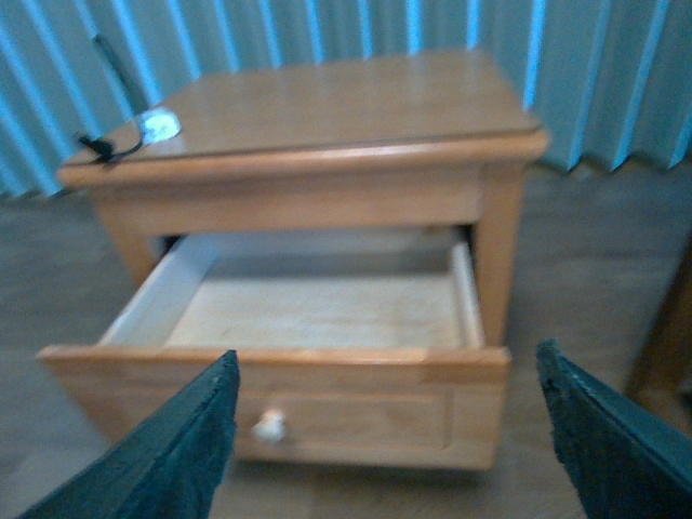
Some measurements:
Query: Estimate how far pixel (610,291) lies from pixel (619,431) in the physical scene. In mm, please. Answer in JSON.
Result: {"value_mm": 940}
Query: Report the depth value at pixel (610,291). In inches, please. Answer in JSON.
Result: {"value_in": 34.4}
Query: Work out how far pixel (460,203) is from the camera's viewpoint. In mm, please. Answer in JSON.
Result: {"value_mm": 417}
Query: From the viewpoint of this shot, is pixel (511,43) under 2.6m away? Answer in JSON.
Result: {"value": true}
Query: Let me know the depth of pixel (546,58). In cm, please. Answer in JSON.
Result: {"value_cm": 114.1}
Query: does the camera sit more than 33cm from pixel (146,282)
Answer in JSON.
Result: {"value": true}
